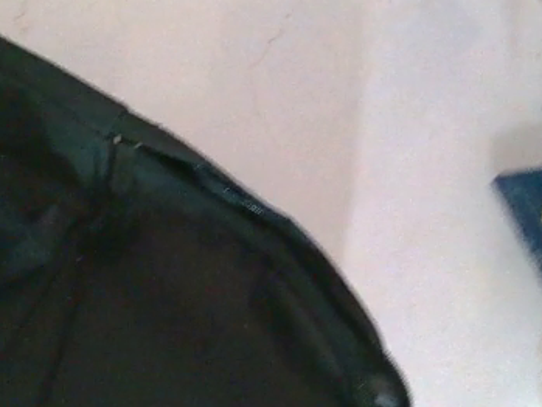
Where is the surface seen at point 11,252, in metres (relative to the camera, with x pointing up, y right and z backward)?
(-0.021, -0.109, -0.253)

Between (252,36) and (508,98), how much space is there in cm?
22.0

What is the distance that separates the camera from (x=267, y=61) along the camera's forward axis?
1.562 feet

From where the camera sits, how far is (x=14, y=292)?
0.27 m

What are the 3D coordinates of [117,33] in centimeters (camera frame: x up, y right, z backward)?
(12.3, -11.2, -45.4)

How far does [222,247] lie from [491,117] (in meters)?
0.30

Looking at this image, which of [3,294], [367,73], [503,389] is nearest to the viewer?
[3,294]

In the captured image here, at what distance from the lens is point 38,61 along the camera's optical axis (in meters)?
0.29

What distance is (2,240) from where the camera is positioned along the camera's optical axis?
248 millimetres

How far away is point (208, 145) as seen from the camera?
1.377 feet

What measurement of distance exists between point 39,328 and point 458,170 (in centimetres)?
32.6

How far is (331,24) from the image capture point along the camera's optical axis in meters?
0.52

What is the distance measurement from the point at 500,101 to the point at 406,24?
10.4 cm

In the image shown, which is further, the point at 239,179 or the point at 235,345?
the point at 239,179

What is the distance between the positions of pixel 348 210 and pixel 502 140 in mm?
160

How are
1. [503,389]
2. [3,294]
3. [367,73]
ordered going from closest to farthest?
[3,294] < [503,389] < [367,73]

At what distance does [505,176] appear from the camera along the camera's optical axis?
1.537 feet

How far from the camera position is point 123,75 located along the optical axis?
43.4 centimetres

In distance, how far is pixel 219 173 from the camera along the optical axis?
301 mm

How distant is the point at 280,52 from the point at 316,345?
270 mm

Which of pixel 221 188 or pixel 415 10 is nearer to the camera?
pixel 221 188

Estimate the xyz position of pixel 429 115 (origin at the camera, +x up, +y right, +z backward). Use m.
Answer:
(0.068, 0.124, -0.488)

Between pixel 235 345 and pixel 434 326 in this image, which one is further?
pixel 434 326
